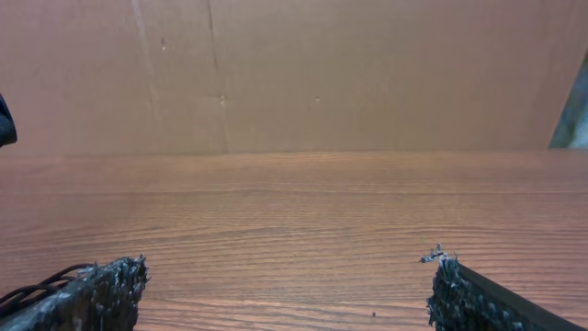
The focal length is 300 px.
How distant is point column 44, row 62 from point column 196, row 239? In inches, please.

20.3 inches.

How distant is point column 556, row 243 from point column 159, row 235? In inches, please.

19.8 inches.

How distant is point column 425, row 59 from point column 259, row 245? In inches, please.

17.6 inches.

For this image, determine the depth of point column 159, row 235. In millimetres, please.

404 millimetres.

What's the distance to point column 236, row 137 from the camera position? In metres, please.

0.638 metres.

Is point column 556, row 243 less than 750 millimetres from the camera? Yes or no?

Yes.

